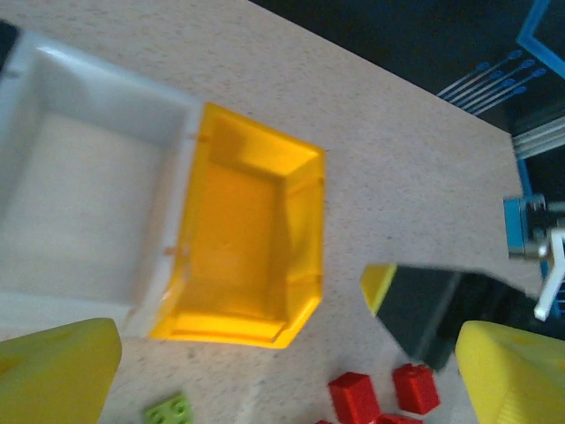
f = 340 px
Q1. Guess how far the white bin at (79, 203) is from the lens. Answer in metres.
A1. roughly 0.277 metres

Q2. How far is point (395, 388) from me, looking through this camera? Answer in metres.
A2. roughly 0.388 metres

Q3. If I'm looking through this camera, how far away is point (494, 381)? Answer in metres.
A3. roughly 0.078 metres

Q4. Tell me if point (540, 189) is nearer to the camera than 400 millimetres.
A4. no

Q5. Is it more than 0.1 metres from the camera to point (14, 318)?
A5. yes

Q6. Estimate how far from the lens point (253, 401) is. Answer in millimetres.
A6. roughly 305 millimetres

